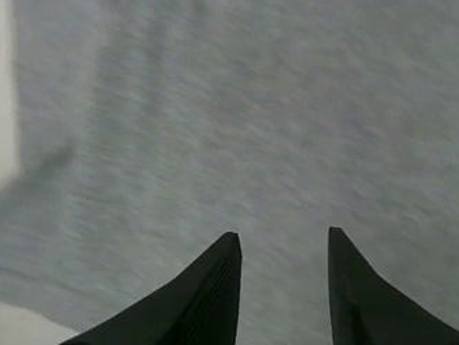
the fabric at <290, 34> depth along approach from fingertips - 11.8 cm
